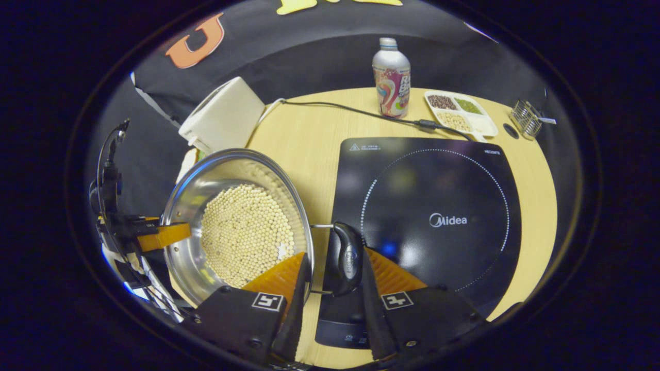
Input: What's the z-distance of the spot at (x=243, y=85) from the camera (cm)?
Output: Depth: 31.8 cm.
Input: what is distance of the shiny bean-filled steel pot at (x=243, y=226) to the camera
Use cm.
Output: Around 21.4 cm.
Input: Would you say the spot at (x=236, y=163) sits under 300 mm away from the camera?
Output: Yes
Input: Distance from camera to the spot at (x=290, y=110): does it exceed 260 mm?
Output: Yes
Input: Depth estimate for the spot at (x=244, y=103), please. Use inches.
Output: I'd say 13.2 in.
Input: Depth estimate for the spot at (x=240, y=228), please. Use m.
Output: Its depth is about 0.214 m.
